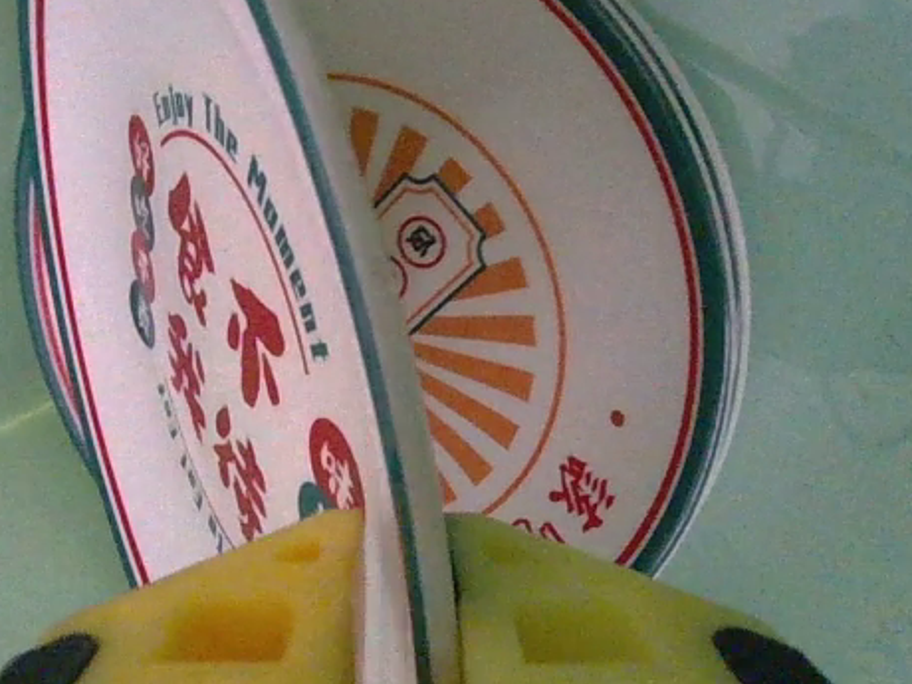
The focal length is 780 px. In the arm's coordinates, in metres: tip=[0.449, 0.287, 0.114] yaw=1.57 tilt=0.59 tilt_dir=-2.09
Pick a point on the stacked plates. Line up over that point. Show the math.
Stacked plates: at (558, 256)
Going straight down, the gripper lands at: (571, 388)
Gap right in the picture ≈ -0.003 m
Gap up in the picture ≈ 0.026 m
Picture right, in the arm's axes = (cos(yaw), sin(yaw)) = (cos(1.57), sin(1.57)) = (0.001, 1.000)
Picture up, in the arm's axes = (-sin(yaw), cos(yaw)) = (-1.000, 0.001)
Move = gap right × picture right + gap up × picture up = -0.003 × (0.001, 1.000) + 0.026 × (-1.000, 0.001) = (-0.026, -0.003) m
Target = tip + move = (0.449, 0.287) + (-0.026, -0.003) = (0.423, 0.284) m
Distance to move = √((-0.026)² + (-0.003)²) = 0.026 m
Lined up to begin with (within 0.02 m)? 0.026 ≥ 0.02, so no
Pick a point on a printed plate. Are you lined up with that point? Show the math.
Printed plate: at (201, 296)
Going straight down, the gripper lands at: (571, 388)
Gap right in the picture ≈ -0.060 m
Gap up in the picture ≈ 0.019 m
Picture right, in the arm's axes = (cos(yaw), sin(yaw)) = (cos(1.57), sin(1.57)) = (0.001, 1.000)
Picture up, in the arm's axes = (-sin(yaw), cos(yaw)) = (-1.000, 0.001)
Move = gap right × picture right + gap up × picture up = -0.060 × (0.001, 1.000) + 0.019 × (-1.000, 0.001) = (-0.019, -0.060) m
Target = tip + move = (0.449, 0.287) + (-0.019, -0.060) = (0.430, 0.227) m
Distance to move = √((-0.019)² + (-0.060)²) = 0.063 m
Lined up (within 0.02 m)? 0.063 ≥ 0.02, so no
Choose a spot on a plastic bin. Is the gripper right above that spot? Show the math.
Plastic bin: at (875, 78)
Going straight down, the gripper lands at: (571, 388)
Gap right in the picture ≈ 0.045 m
Gap up in the picture ≈ 0.057 m
Picture right, in the arm's axes = (cos(yaw), sin(yaw)) = (cos(1.57), sin(1.57)) = (0.001, 1.000)
Picture up, in the arm's axes = (-sin(yaw), cos(yaw)) = (-1.000, 0.001)
Move = gap right × picture right + gap up × picture up = 0.045 × (0.001, 1.000) + 0.057 × (-1.000, 0.001) = (-0.057, 0.045) m
Target = tip + move = (0.449, 0.287) + (-0.057, 0.045) = (0.392, 0.332) m
Distance to move = √((-0.057)² + 0.045²) = 0.073 m
Lined up (within 0.02 m)? 0.073 ≥ 0.02, so no
